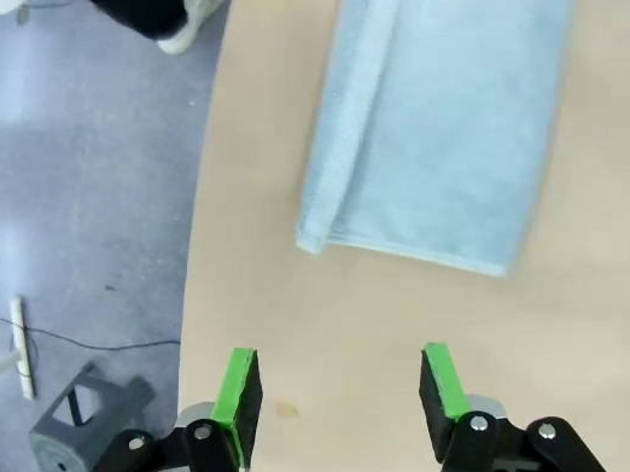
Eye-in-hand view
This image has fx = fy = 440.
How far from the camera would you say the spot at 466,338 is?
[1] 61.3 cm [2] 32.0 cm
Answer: [2] 32.0 cm
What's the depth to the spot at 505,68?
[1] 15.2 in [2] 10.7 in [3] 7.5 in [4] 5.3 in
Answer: [2] 10.7 in
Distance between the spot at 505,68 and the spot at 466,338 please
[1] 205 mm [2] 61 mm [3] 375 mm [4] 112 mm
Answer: [1] 205 mm
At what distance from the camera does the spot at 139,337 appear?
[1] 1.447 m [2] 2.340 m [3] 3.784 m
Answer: [1] 1.447 m
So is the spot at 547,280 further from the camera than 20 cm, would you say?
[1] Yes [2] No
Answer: [1] Yes
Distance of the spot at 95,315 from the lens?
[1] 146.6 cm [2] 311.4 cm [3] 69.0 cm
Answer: [1] 146.6 cm
